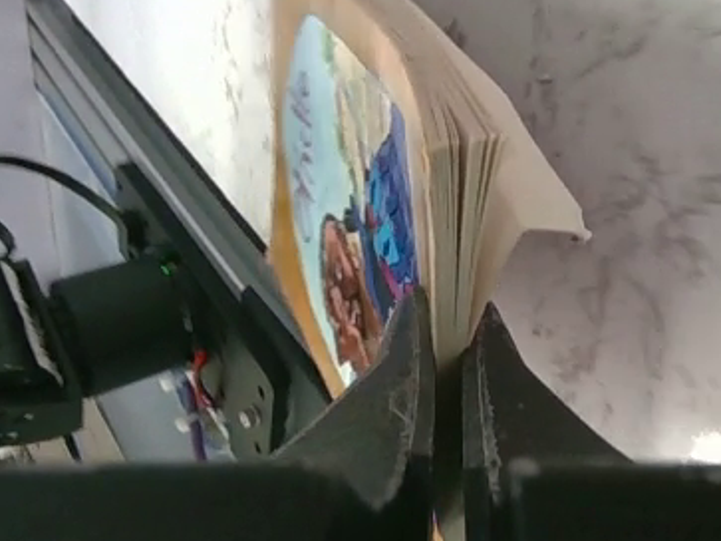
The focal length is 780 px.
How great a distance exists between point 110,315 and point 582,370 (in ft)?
0.86

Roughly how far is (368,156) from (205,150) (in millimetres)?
222

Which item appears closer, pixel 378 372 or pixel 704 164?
pixel 378 372

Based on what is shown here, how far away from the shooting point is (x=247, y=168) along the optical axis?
0.34m

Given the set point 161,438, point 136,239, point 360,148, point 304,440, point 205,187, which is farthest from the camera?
point 161,438

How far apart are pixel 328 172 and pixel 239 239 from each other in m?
0.18

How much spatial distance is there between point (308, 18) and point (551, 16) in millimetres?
65

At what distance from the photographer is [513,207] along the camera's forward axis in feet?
0.38

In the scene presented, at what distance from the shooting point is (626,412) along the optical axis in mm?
188

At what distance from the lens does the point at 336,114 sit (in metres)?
0.19

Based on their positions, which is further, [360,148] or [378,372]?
[360,148]

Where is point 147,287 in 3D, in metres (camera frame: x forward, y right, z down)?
(0.403, -0.104, 0.008)

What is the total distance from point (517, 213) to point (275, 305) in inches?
10.02

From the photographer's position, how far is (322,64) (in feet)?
0.64

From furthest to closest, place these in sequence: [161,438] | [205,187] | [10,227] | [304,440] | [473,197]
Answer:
[10,227] > [161,438] > [205,187] > [473,197] > [304,440]

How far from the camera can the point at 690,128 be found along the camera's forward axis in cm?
14.9

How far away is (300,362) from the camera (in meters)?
0.35

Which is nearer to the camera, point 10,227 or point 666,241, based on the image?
point 666,241

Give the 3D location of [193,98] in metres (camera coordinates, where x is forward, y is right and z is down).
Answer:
(0.374, -0.078, -0.081)

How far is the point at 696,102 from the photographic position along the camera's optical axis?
0.14m

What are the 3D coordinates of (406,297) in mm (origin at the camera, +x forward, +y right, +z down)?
(143, 9, 5)

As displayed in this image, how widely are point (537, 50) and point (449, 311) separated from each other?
0.281 ft

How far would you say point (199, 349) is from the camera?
1.355 feet
